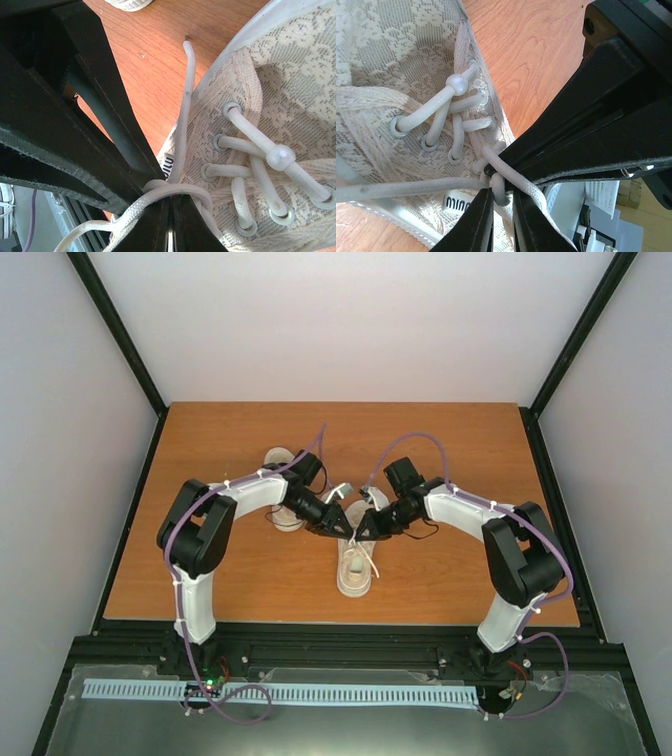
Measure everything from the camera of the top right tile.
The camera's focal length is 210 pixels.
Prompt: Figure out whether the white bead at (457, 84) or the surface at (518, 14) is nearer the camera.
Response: white bead at (457, 84)

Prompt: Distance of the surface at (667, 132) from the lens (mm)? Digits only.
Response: 63

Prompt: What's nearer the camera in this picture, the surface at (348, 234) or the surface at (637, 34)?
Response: surface at (637, 34)

